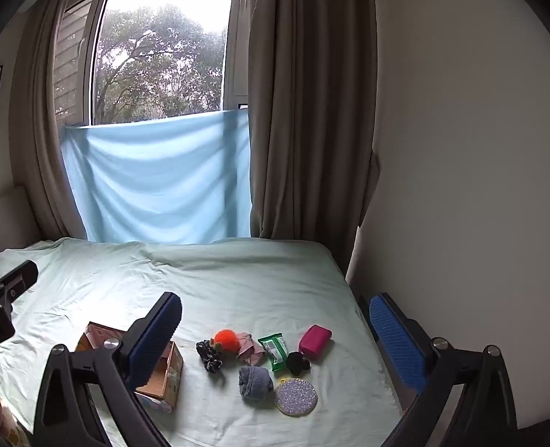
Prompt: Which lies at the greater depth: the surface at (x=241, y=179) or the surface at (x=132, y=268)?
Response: The surface at (x=241, y=179).

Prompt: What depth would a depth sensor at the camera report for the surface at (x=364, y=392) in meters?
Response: 0.41 meters.

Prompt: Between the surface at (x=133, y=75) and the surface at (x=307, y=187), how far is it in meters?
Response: 1.13 meters.

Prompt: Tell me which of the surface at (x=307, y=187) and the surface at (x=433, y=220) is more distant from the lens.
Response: The surface at (x=307, y=187).

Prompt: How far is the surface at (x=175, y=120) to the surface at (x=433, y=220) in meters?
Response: 1.11 meters.

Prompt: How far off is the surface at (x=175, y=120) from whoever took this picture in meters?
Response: 0.91 meters.

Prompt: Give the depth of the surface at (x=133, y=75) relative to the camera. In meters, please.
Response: 0.85 meters.

